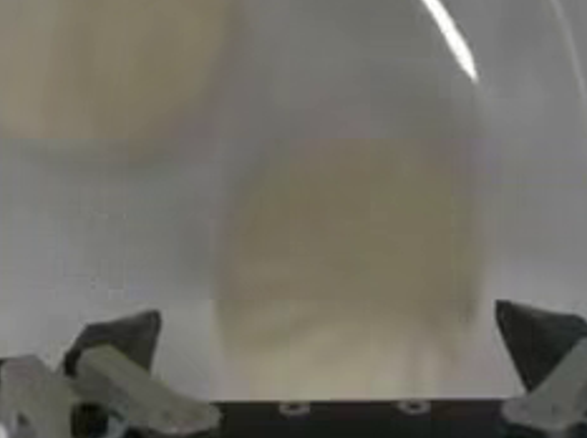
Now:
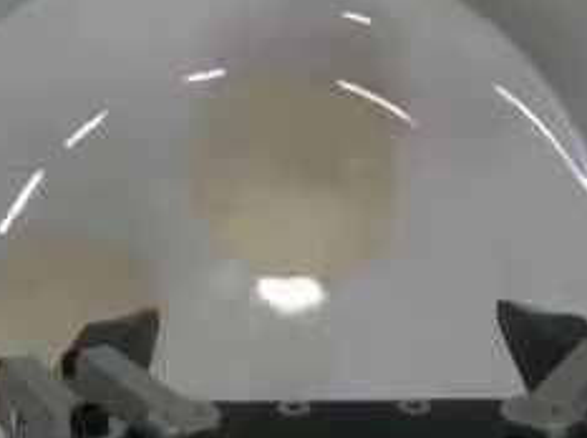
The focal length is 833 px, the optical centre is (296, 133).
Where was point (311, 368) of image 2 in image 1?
[154, 282]
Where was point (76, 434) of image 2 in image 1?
on the gripper
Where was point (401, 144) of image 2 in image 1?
out of view
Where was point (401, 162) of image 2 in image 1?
out of view
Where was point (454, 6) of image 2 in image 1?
out of view
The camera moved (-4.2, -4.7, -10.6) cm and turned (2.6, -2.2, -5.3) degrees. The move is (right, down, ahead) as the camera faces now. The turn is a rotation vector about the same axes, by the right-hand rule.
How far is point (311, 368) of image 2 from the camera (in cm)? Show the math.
In image 1: (154, 282)
Lens distortion: small
Without the rotation = (154, 282) rotated by (-2.6, 2.2, 5.3) degrees = (171, 308)
Shift in x = 171 - 311 = -140 px
Pixels from centre = 171 - 296 = -125 px
Depth = (focal length * move right - pixels from centre * move ahead) / shift = (833 * (-4.2) - (-125) * (-10.6)) / (-140) = (-3498.6 - 1325) / (-140) = -4823.6 / (-140) = 34.5 cm
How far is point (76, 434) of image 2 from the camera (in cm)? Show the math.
In image 1: it moves with the camera, so can't triangulate
Depth ~ 14.7 cm
